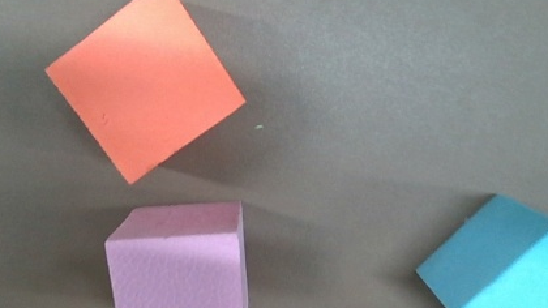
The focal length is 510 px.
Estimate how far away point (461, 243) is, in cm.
26.3
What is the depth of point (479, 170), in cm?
26.7
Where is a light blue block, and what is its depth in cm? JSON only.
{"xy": [514, 277], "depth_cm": 22.0}
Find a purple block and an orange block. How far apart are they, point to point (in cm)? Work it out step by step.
Purple block: pixel (175, 257), depth ≈ 22.1 cm
Orange block: pixel (146, 82), depth ≈ 20.6 cm
Gap across the image ≈ 7.3 cm
Depth gap = 22.1 - 20.6 = 1.5 cm
Total distance = √(gap across the image² + depth gap²) = √(7.3² + 1.5²) = 7.5 cm
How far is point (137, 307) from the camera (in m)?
0.23
